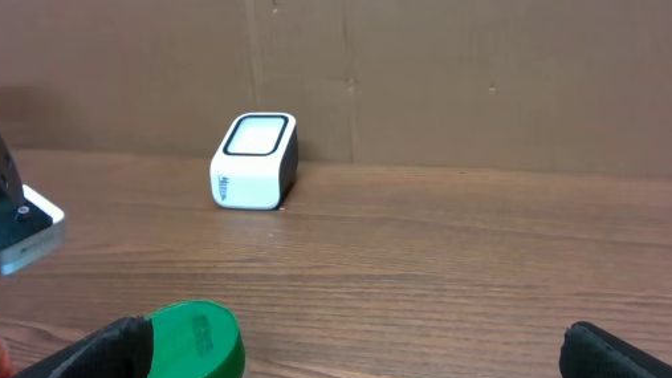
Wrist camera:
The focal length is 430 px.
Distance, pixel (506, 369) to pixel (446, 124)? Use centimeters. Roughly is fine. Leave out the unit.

36

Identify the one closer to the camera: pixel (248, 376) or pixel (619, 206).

pixel (248, 376)

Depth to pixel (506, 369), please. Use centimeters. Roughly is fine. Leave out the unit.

30

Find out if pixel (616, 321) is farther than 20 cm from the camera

yes

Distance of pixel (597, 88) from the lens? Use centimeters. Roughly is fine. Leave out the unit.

51

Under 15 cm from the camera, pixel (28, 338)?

no

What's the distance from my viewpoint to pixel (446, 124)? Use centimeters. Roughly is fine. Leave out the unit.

59

